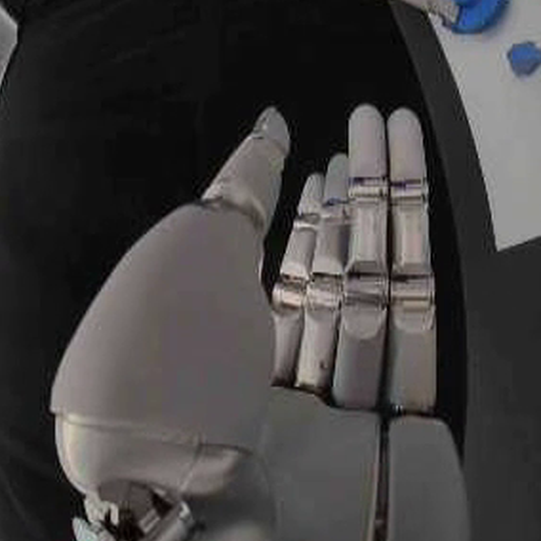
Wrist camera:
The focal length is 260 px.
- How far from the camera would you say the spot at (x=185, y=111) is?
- ~682 millimeters
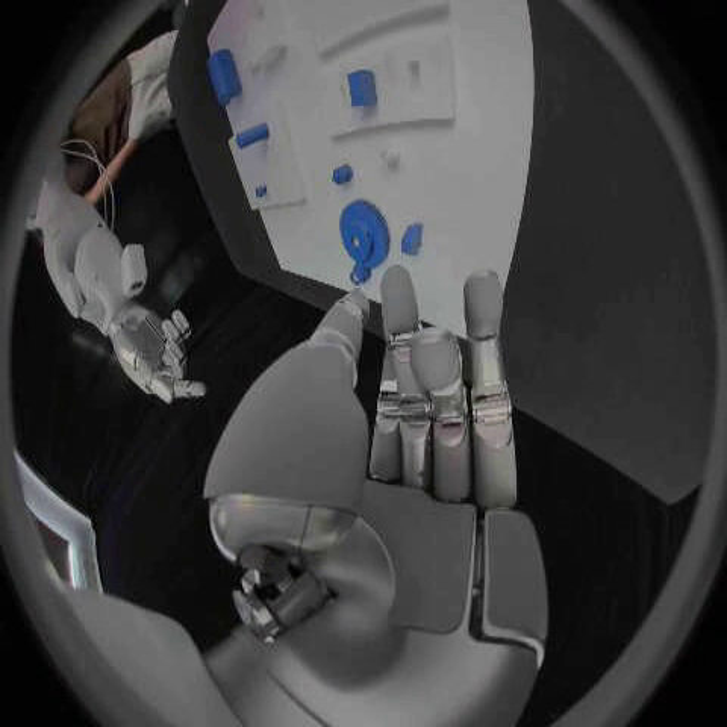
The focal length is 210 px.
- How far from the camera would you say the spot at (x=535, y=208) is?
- ~100 millimeters
